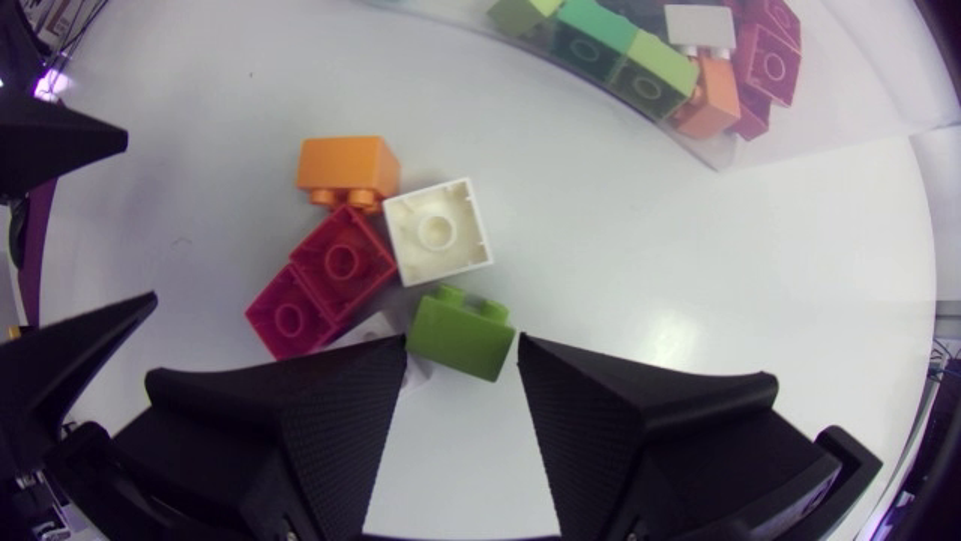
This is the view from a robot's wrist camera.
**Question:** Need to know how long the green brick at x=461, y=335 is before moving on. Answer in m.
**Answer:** 0.035 m.

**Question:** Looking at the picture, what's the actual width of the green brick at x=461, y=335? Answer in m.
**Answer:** 0.023 m.

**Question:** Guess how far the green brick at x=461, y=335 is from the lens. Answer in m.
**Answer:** 0.120 m.

